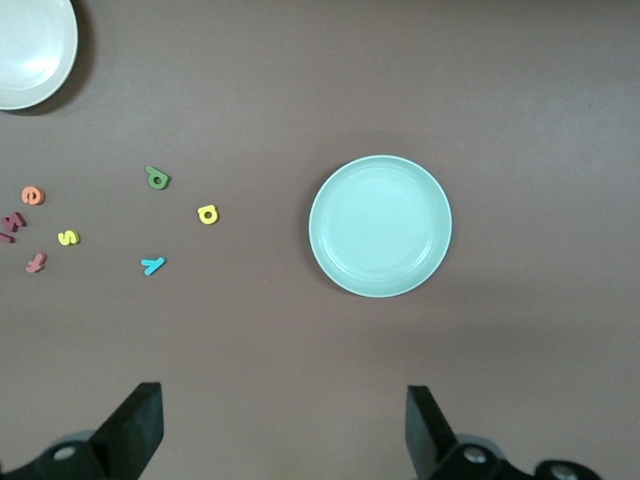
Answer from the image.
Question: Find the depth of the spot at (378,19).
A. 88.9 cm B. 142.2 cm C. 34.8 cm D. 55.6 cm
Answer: D.

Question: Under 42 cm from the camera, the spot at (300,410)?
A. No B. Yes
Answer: A.

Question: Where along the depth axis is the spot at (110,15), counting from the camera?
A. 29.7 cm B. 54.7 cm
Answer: B.

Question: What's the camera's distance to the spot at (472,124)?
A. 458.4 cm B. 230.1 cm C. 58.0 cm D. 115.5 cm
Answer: C.

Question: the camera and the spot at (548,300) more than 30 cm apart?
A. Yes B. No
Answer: A.

